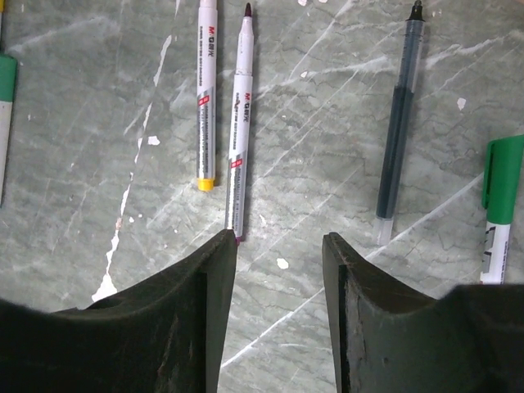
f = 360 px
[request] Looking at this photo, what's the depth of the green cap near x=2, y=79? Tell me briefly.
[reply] Maybe 24.0 cm.
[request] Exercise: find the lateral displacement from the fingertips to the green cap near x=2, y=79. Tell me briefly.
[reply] Around 19.3 cm left.
